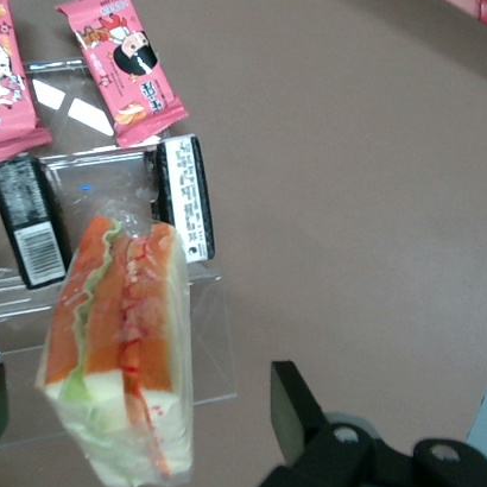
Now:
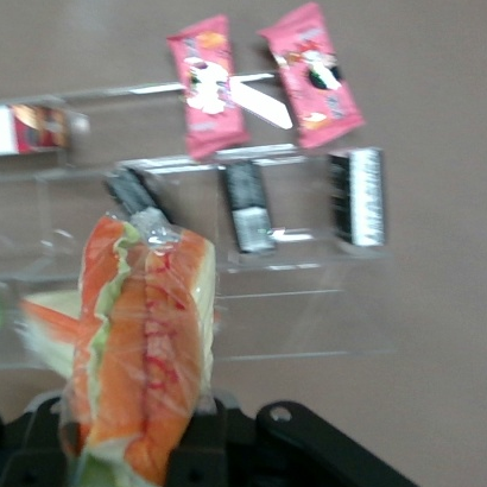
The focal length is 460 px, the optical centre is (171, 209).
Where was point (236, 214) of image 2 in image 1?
[21, 234]
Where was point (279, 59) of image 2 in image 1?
[82, 39]
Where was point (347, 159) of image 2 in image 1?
[158, 152]
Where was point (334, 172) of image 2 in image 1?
[150, 172]
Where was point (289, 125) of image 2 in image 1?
[107, 124]
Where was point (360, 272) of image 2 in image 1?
[204, 294]
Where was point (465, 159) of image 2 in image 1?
[301, 158]
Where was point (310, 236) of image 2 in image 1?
hidden
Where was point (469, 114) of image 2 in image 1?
[300, 109]
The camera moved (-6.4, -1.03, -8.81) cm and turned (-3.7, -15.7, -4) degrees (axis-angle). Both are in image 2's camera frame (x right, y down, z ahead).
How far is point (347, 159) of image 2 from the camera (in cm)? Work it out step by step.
Match in image 1: (158, 152)
Lens distortion: small
Corrected for the turn = (158, 152) rotated by (3.7, 15.7, 4) degrees = (292, 123)
Disparity in x = 292 − 347 = -55 px
Pixels from centre = 292 − 171 = 121 px
Depth = (focal length × move right − pixels from centre × move ahead) / disparity = (460 × (-6.4) − 121 × (-8.81)) / (-55) = (-2944 − (-1066.01)) / (-55) = -1877.99 / (-55) = 34.1 cm
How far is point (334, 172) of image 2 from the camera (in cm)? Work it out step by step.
Match in image 1: (150, 172)
Lens distortion: small
Corrected for the turn = (150, 172) rotated by (3.7, 15.7, 4) degrees = (282, 143)
Disparity in x = 282 − 334 = -52 px
Pixels from centre = 282 − 171 = 111 px
Depth = (focal length × move right − pixels from centre × move ahead) / disparity = (460 × (-6.4) − 111 × (-8.81)) / (-52) = (-2944 − (-977.91)) / (-52) = -1966.09 / (-52) = 37.8 cm
